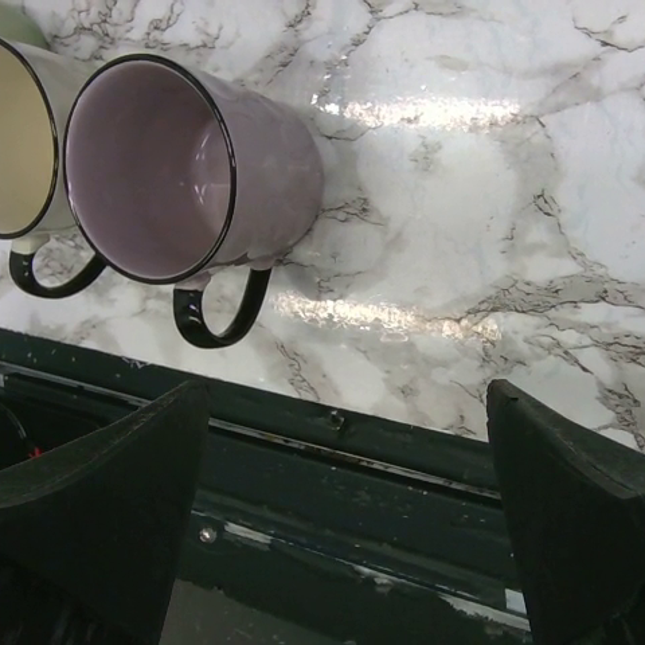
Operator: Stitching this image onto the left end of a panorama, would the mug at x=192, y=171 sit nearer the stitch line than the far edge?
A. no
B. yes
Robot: A
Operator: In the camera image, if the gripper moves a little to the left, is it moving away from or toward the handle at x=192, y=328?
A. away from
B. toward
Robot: B
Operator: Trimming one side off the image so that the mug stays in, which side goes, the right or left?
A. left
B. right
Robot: B
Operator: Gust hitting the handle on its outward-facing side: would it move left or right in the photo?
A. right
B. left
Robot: A
